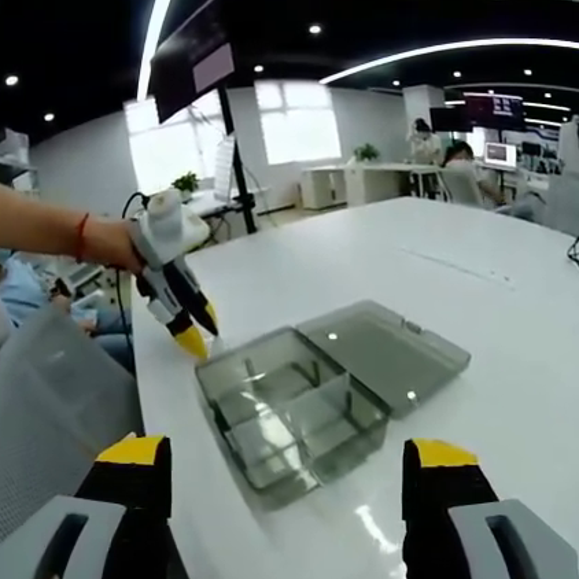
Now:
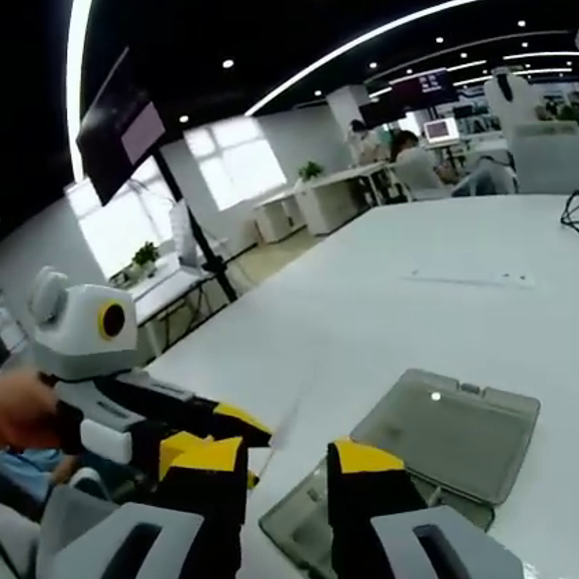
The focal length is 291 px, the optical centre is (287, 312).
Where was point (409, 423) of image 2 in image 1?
[348, 335]
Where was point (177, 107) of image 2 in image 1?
[255, 57]
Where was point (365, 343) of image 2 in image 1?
[344, 283]
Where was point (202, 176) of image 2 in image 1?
[261, 127]
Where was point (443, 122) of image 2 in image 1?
[504, 147]
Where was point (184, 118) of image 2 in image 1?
[259, 68]
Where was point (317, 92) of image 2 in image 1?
[395, 82]
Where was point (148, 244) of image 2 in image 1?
[191, 175]
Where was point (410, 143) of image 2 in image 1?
[464, 155]
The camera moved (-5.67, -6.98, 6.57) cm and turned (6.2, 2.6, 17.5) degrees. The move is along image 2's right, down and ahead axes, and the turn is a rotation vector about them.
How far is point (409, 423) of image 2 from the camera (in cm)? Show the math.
In image 1: (348, 335)
Lens distortion: too large to triangulate
Estimated depth: about 25.5 cm
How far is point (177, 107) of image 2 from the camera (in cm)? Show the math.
In image 1: (255, 57)
Lens distortion: too large to triangulate
Estimated depth: about 374.9 cm
